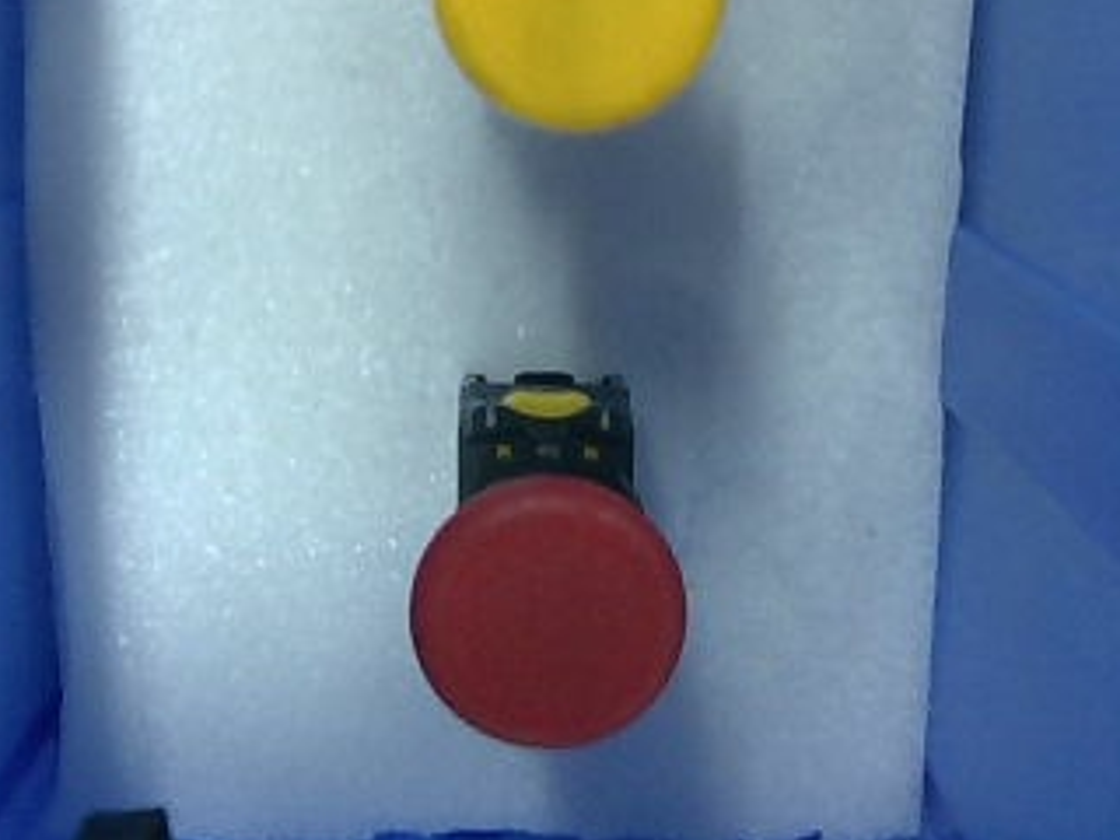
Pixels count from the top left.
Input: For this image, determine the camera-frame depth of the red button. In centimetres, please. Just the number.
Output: 22.6
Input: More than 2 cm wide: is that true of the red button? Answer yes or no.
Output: Yes.
